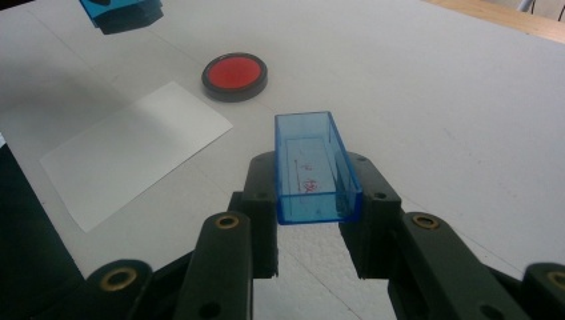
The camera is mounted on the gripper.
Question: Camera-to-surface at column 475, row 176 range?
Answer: 22.8 cm

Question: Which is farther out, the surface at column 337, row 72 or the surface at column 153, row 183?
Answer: the surface at column 337, row 72

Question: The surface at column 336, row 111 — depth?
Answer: 27.9 cm

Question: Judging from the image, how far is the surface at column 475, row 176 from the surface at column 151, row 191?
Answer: 25.9 cm

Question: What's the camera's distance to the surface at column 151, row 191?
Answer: 23.3 cm

